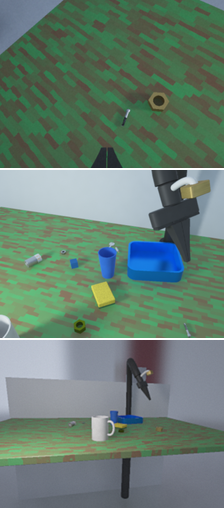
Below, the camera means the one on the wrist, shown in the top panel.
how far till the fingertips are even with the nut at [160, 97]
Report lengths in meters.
~0.206 m

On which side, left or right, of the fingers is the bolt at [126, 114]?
right

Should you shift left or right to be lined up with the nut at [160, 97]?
right

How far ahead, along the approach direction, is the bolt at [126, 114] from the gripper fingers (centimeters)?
~20.2 cm

